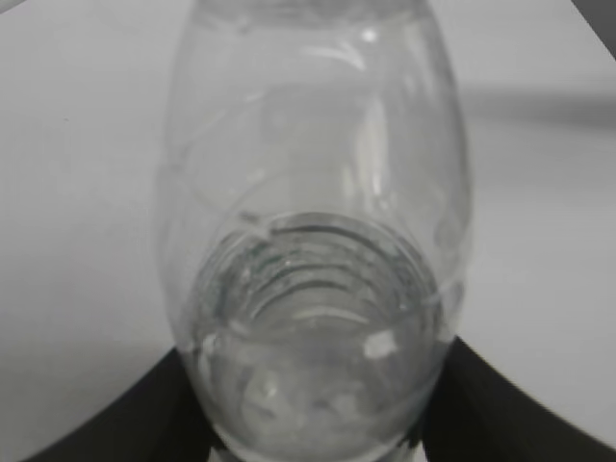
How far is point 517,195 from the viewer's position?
250 mm

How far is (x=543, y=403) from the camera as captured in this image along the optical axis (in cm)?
16.6

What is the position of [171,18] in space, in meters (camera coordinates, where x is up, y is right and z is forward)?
(0.189, -0.131, 0.458)

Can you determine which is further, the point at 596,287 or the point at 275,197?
the point at 275,197

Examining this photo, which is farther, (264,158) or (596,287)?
(264,158)

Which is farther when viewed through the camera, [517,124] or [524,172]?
[517,124]

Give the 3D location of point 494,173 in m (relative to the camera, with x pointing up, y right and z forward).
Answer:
(0.023, 0.104, 0.265)

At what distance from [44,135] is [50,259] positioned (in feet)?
0.390

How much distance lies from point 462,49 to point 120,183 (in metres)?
0.289

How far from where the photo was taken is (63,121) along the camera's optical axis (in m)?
0.317

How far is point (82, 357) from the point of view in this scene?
183mm

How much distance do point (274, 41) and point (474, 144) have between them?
0.674 ft

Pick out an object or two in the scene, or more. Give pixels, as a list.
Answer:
- bottle [314,240]

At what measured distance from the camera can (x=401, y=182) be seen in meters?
0.271

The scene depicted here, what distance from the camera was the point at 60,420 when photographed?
0.541 ft

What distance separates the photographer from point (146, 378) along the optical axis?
0.293 ft

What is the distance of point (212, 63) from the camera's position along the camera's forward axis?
1.250 feet

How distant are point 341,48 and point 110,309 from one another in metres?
0.291
